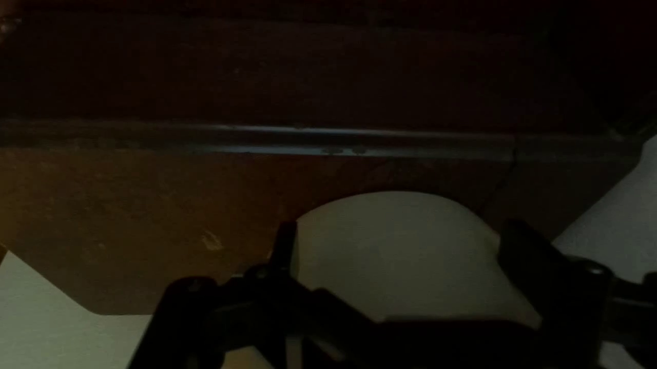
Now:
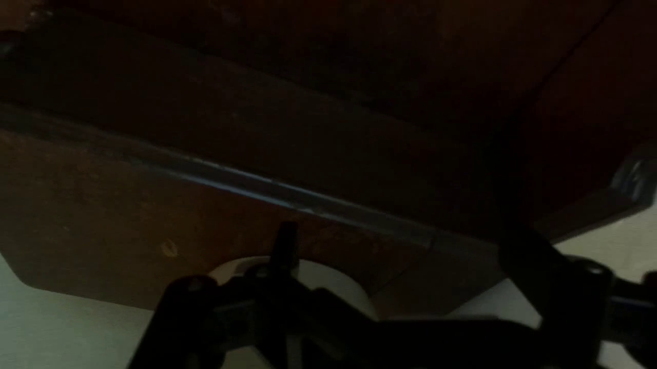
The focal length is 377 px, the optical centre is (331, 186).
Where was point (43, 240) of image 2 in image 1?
[88, 263]
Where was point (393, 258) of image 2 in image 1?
[467, 189]
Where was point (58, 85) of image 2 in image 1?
[35, 87]
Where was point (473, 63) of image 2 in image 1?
out of view
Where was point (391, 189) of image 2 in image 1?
[444, 105]
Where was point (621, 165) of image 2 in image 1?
out of view
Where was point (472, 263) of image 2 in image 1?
[572, 169]
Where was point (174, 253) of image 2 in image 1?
[219, 245]
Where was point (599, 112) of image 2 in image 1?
out of view
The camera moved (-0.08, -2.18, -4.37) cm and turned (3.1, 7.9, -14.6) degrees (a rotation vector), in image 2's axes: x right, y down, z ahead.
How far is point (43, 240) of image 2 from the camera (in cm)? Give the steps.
In image 1: (88, 263)
Lens distortion: small
With the camera's turn undone = (88, 263) rotated by (-3.1, -7.9, 14.6) degrees = (-12, 215)
Disparity in x = -12 - 43 = -55 px
Pixels from centre = -12 - 331 = -343 px
Depth = (focal length × move right - pixels from centre × move ahead) / disparity = (377 × (-0.08) - (-343) × (-4.37)) / (-55) = (-30.16 - 1498.91) / (-55) = -1529.07 / (-55) = 27.8 cm
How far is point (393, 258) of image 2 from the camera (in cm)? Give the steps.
In image 1: (467, 189)
Lens distortion: small
With the camera's turn undone = (467, 189) rotated by (-3.1, -7.9, 14.6) degrees = (404, 235)
Disparity in y = 235 - 258 = -23 px
Pixels from centre = 235 - 186 = 49 px
Depth = (focal length × move down - pixels from centre × move ahead) / disparity = (377 × (-2.18) - 49 × (-4.37)) / (-23) = (-821.86 - (-214.13)) / (-23) = -607.73 / (-23) = 26.4 cm
